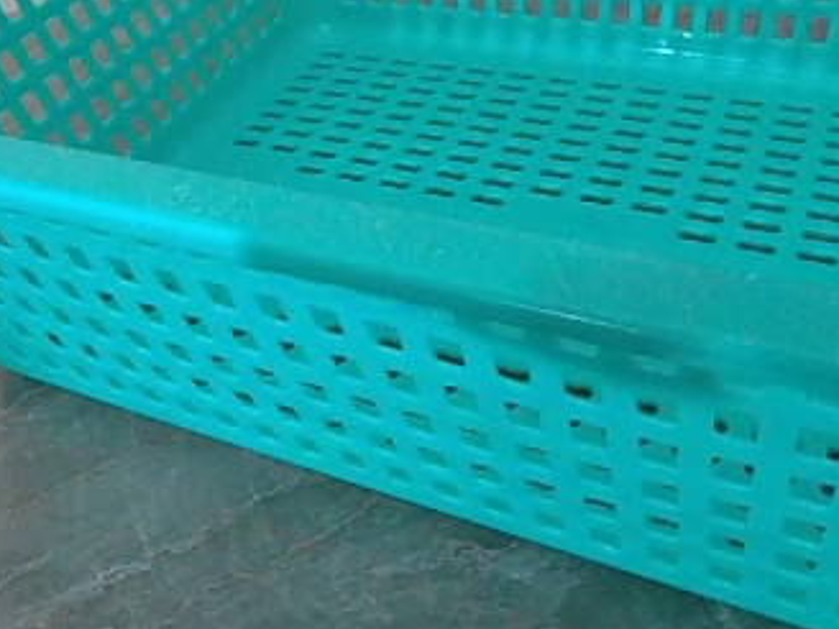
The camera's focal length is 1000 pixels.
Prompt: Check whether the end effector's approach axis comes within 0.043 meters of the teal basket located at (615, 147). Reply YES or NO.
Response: NO.

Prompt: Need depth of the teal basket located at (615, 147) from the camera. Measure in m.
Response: 0.310

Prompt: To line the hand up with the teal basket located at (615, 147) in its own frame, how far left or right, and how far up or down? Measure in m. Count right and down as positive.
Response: (0.077, 0.044)

